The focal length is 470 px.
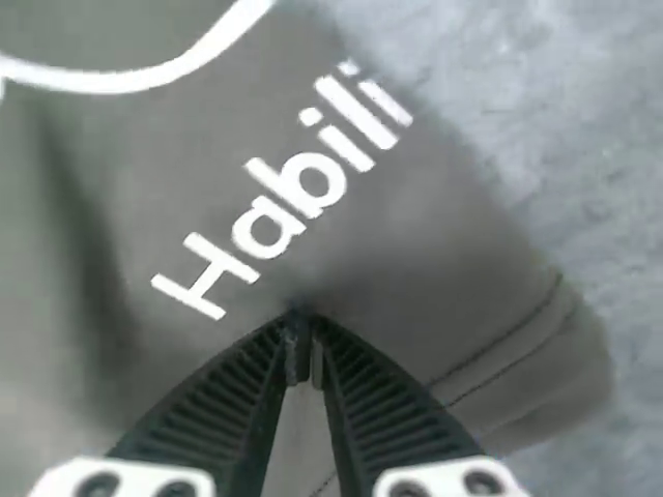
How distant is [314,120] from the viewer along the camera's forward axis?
0.106 metres

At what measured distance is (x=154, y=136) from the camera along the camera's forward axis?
0.106 metres

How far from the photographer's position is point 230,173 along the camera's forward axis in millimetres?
110

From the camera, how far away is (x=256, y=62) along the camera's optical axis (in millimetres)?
101

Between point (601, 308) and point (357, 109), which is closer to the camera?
point (357, 109)

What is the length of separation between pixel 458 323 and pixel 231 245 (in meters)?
0.063

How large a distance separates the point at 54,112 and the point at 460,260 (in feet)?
0.331

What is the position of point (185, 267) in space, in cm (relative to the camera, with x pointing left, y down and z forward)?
(3.9, 0.5, 11.8)

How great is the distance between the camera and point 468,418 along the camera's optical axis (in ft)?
0.454

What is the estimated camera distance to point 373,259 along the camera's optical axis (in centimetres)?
11.9

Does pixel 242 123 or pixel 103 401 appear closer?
pixel 242 123

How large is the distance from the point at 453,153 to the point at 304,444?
0.304 ft

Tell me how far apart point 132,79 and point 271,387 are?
0.074 metres

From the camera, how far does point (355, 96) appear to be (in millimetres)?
105

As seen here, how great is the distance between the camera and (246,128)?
106mm

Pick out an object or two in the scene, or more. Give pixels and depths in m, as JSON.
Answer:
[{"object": "white lettering", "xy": [281, 207], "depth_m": 0.113}]

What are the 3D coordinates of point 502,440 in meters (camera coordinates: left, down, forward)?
(-0.048, 0.058, 0.141)
